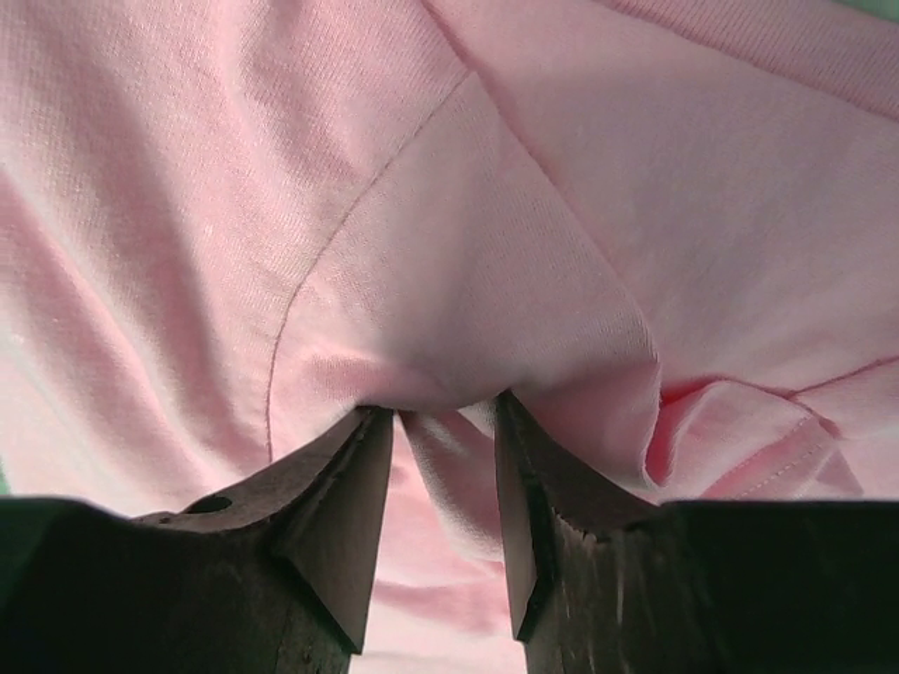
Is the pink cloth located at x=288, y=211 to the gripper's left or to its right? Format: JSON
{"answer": "left"}
